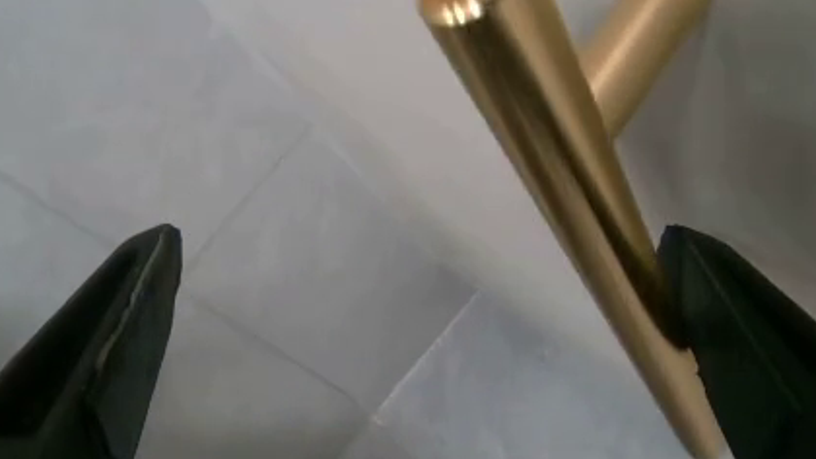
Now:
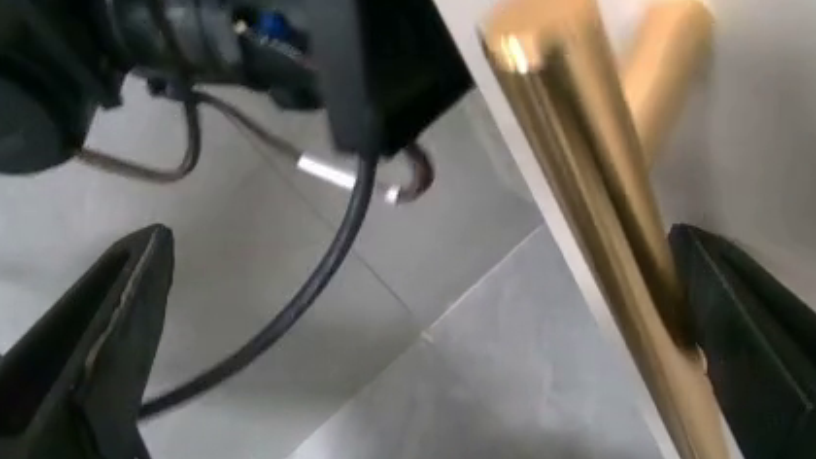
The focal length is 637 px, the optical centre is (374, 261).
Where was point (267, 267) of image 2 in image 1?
[189, 389]
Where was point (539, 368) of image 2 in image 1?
[490, 448]
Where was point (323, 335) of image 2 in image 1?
[264, 441]
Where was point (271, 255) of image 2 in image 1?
[191, 378]
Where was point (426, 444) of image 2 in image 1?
out of view
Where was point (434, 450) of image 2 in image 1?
out of view
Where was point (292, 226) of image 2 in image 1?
[209, 345]
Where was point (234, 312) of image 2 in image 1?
[161, 439]
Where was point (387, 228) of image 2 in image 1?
[313, 328]
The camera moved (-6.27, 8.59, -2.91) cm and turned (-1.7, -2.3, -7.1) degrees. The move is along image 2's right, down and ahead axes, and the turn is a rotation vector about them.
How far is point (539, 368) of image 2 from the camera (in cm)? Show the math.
Match in image 1: (490, 448)
Lens distortion: small
Corrected for the turn = (490, 448) rotated by (1.7, 2.3, 7.1) degrees = (493, 443)
Shift in y = 443 - 368 = 75 px
Pixels from centre = 443 - 261 = 182 px
Depth = (focal length * move down - pixels from centre * move ahead) / shift = (637 * 8.59 - 182 * (-2.91)) / 75 = (5471.83 - (-529.62)) / 75 = 6001.45 / 75 = 80.0 cm
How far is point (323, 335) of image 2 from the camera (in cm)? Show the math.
Match in image 1: (264, 441)
Lens distortion: small
Corrected for the turn = (264, 441) rotated by (1.7, 2.3, 7.1) degrees = (271, 407)
Shift in y = 407 - 335 = 72 px
Pixels from centre = 407 - 261 = 146 px
Depth = (focal length * move down - pixels from centre * move ahead) / shift = (637 * 8.59 - 146 * (-2.91)) / 72 = (5471.83 - (-424.86)) / 72 = 5896.69 / 72 = 81.9 cm
